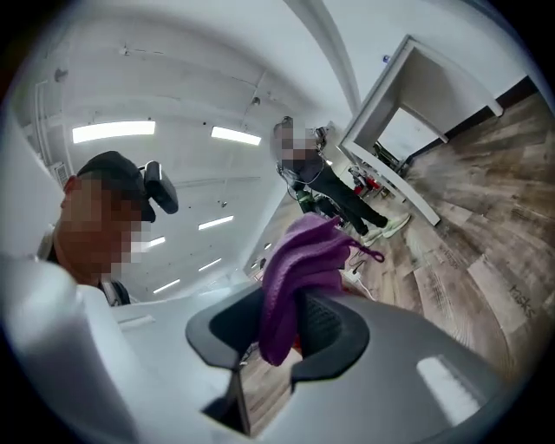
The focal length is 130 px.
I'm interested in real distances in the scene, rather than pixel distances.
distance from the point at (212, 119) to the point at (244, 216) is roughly 387 cm
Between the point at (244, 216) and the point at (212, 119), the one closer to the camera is the point at (212, 119).
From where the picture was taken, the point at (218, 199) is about 408 cm away.
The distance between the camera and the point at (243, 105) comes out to 215 cm.
